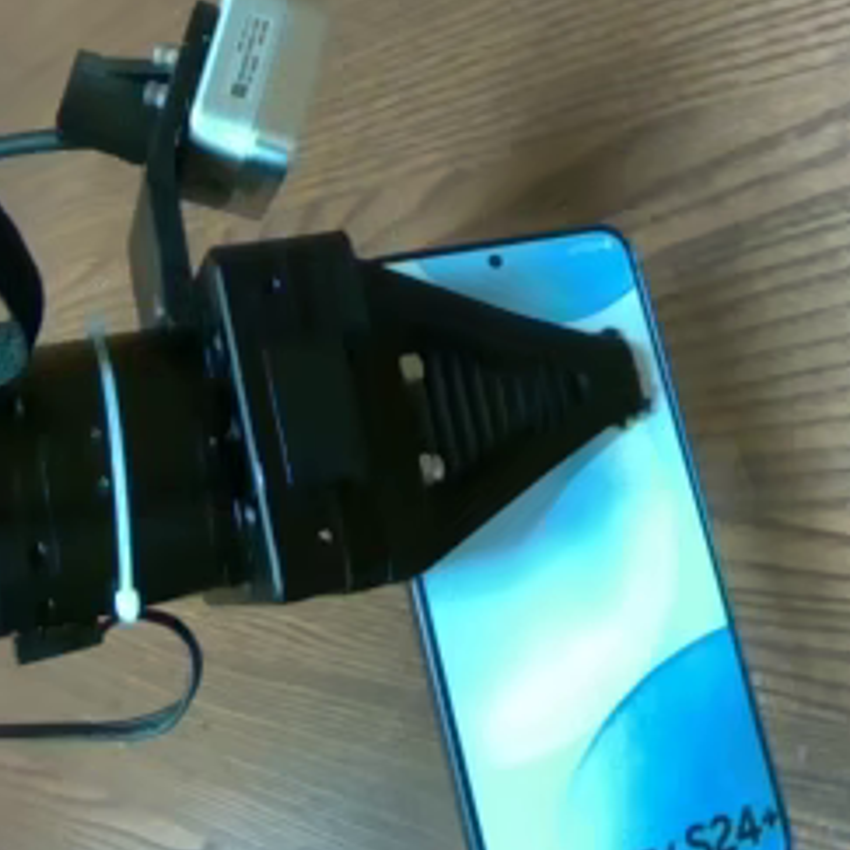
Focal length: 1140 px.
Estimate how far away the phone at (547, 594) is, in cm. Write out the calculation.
Actual size ≈ 7.1 cm
Edge pixels: (422, 623), (712, 558)
Size in pixels = √((712 - 422)² + (623 - 558)²) = 297 px
Depth = focal length · actual size / size in pixels = 1140 · 7.1 / 297 = 27.3 cm
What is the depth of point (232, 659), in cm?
52.0
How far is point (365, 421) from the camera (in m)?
0.217
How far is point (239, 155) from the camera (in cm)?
23.5
